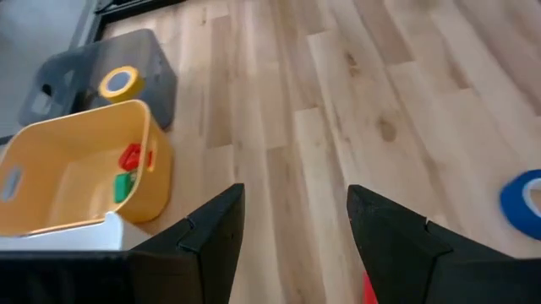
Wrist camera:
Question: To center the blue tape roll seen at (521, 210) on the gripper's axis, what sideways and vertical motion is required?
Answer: It's 221 millimeters to the right and 80 millimeters down in the gripper's frame.

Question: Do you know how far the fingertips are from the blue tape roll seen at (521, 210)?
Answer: Distance is 265 millimeters.

